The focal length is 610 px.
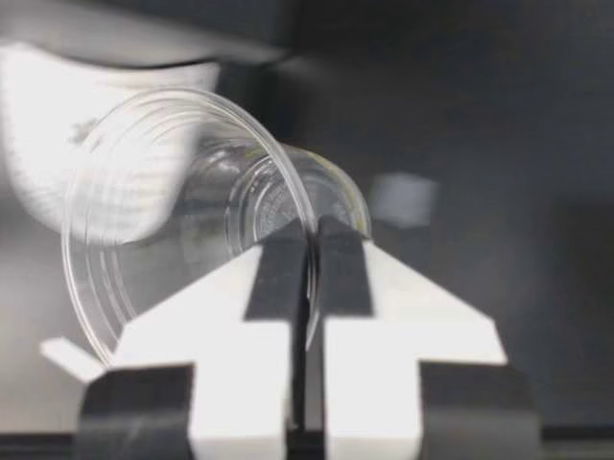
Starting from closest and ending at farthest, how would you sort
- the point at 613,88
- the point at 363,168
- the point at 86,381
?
the point at 613,88, the point at 363,168, the point at 86,381

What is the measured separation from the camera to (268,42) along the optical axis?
0.260 m

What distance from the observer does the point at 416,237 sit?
0.250m

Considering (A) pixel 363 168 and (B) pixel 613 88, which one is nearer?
(B) pixel 613 88

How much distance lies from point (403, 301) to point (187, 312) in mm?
27

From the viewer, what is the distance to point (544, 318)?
218 millimetres

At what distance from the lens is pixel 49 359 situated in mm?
438

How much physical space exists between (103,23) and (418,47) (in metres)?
0.124

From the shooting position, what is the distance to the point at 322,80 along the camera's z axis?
280mm

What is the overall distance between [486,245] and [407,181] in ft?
0.141

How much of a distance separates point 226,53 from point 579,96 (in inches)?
5.71

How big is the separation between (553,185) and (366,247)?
0.145 m

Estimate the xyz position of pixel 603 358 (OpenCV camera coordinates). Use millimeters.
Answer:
(101, 41, 206)

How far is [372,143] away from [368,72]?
31 mm

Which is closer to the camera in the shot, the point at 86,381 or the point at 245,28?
the point at 245,28

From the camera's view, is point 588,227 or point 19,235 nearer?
point 588,227

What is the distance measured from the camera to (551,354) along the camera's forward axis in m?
0.217

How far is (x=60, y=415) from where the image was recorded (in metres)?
0.428

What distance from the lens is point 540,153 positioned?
0.716 ft

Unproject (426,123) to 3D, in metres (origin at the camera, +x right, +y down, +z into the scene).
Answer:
(0.049, -0.047, 0.247)

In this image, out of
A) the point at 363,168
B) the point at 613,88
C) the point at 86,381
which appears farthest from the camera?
the point at 86,381

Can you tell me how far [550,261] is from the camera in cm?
21.7

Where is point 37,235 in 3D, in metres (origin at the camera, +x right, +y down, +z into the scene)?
(-0.193, -0.003, 0.443)
